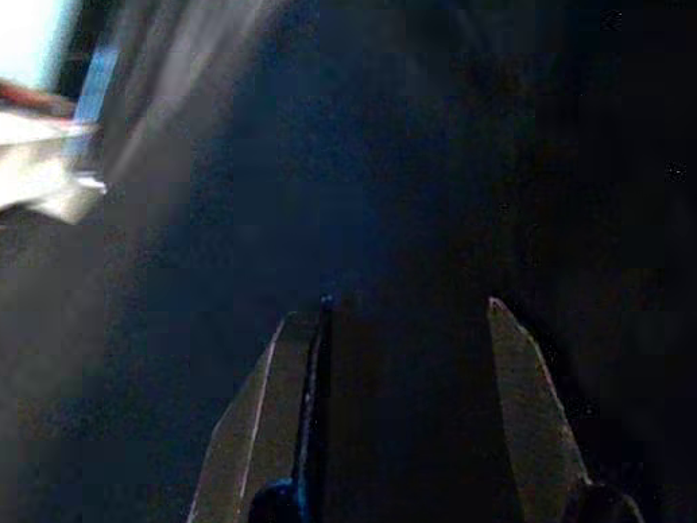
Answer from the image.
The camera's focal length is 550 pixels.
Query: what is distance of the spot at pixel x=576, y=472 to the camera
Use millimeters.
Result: 72 mm
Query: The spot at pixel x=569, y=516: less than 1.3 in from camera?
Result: no
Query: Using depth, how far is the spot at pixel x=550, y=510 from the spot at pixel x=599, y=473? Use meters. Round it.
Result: 0.01 m
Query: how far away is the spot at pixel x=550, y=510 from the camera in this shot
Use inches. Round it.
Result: 3 in
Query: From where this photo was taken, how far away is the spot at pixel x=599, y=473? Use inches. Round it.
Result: 3 in
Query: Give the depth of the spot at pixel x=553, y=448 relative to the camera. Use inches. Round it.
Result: 3 in
